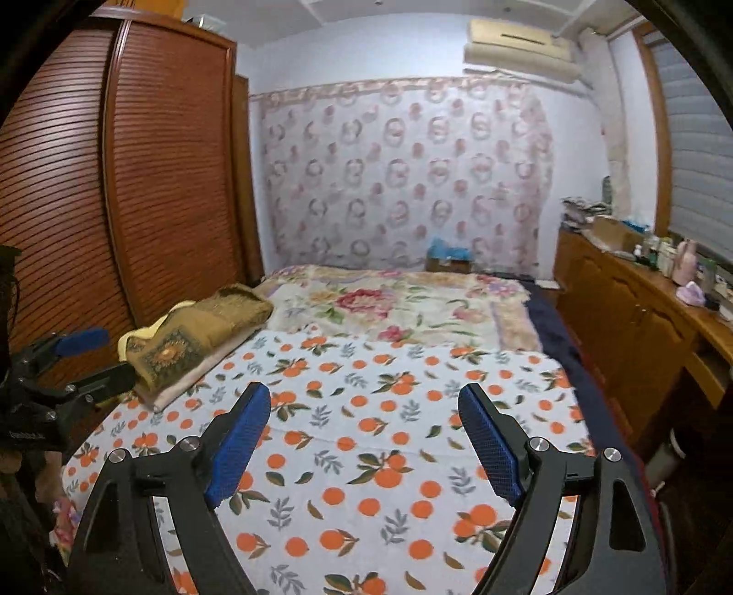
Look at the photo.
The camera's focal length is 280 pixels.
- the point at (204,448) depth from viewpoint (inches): 2.8
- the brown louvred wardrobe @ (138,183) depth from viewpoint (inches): 26.3
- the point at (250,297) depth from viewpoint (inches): 20.9
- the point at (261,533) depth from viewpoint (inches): 7.4
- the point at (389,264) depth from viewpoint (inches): 87.2
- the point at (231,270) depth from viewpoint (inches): 51.6
